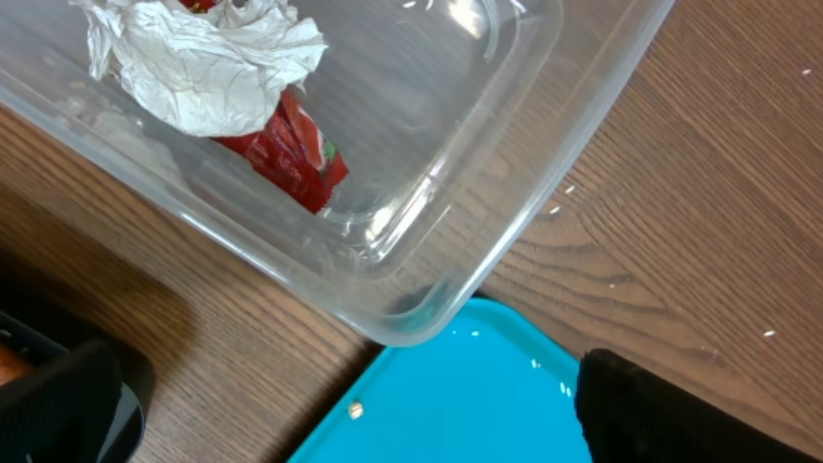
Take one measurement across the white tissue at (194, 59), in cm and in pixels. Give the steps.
True span ≈ 9.4 cm
Opposite edges: (89, 50), (312, 70)
Span in pixels = √((312 − 89)² + (70 − 50)²) = 224 px
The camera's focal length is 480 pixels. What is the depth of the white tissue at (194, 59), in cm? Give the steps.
Distance = focal length × true span ÷ span in pixels = 480 × 9.4 ÷ 224 = 20.1 cm
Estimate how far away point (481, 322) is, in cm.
27.3
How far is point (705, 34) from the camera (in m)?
0.276
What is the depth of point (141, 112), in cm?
23.8
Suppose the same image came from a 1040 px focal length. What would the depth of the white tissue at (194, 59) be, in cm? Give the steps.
Distance = focal length × true span ÷ span in pixels = 1040 × 9.4 ÷ 224 = 43.6 cm
